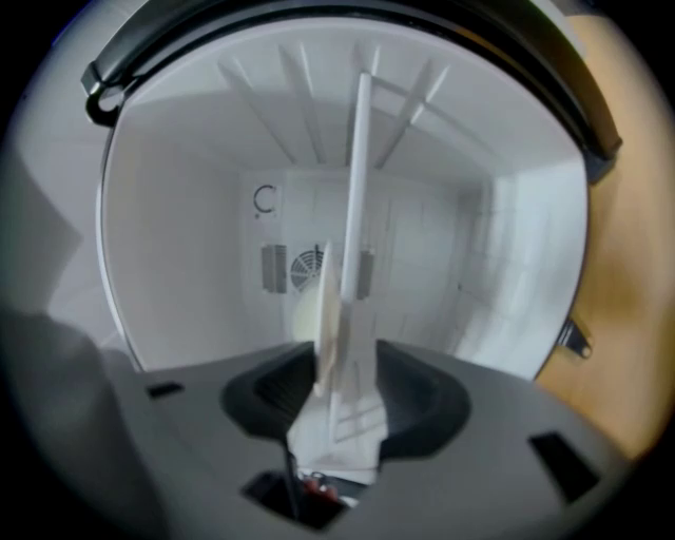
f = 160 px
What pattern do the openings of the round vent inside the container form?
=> A radial pattern of dark slots
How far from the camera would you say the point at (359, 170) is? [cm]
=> 7.6 cm.
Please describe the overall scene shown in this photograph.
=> A gripper with dark fingertips is positioned over the open top of a white container with a dark handle or rim piece along its far edge. A thin, pale upright panel stands inside the container, and a vent is visible on the interior. A light brown surface lies to the right of the container, while the area to the left is grey and white.
